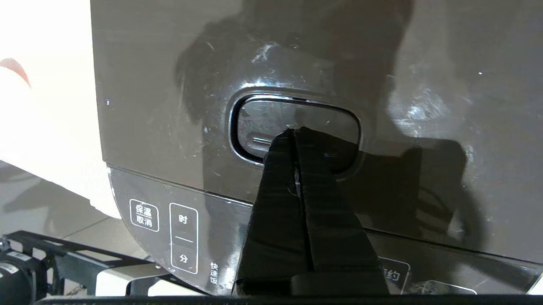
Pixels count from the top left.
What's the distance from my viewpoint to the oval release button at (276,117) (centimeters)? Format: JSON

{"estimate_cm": 13.3}

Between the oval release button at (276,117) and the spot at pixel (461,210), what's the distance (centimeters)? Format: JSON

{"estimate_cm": 9.0}

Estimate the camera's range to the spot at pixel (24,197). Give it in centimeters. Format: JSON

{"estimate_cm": 66.3}

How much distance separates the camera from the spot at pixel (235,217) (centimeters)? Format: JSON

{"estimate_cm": 15.3}

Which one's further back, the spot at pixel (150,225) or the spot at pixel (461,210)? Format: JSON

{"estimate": "spot at pixel (150,225)"}

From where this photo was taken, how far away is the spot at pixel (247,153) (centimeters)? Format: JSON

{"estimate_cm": 14.3}

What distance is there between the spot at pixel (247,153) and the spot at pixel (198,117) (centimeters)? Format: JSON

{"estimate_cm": 3.3}

